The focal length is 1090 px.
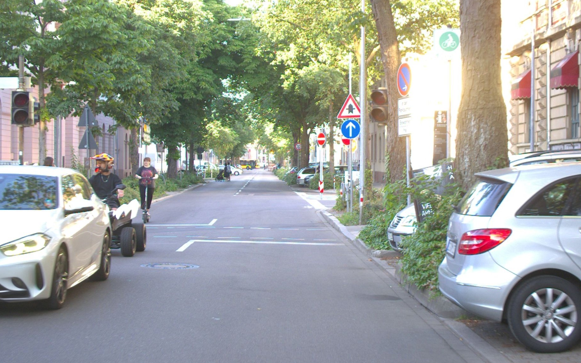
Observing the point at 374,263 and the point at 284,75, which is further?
the point at 284,75

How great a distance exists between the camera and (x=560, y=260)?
8712 millimetres

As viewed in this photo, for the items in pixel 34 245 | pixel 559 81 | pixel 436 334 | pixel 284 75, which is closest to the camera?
pixel 436 334

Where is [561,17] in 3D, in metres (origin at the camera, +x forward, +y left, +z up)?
(31.67, -7.89, 4.75)

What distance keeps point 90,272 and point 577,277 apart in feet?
18.5

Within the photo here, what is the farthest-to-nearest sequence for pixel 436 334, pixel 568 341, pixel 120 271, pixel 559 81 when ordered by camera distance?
pixel 559 81
pixel 120 271
pixel 436 334
pixel 568 341

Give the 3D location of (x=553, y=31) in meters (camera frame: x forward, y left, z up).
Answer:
(31.98, -7.75, 4.37)

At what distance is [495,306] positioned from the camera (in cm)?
880

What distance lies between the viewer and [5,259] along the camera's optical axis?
10.3 meters

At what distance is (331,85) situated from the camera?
63.8 m

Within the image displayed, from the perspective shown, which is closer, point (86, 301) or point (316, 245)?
point (86, 301)

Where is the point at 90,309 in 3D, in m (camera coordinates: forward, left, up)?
(10.95, 2.02, -1.29)

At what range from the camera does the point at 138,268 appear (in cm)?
1526

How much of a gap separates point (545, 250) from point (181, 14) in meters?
43.4

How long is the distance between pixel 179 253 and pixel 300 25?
20006mm

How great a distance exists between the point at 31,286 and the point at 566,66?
72.0 feet

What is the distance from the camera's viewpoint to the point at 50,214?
37.3 feet

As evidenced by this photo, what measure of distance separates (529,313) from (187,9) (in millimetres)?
43289

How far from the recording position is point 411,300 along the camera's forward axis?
1272cm

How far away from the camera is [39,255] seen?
1054cm

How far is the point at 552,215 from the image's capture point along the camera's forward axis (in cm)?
882

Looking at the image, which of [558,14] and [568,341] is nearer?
[568,341]

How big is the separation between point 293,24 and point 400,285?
2273 cm
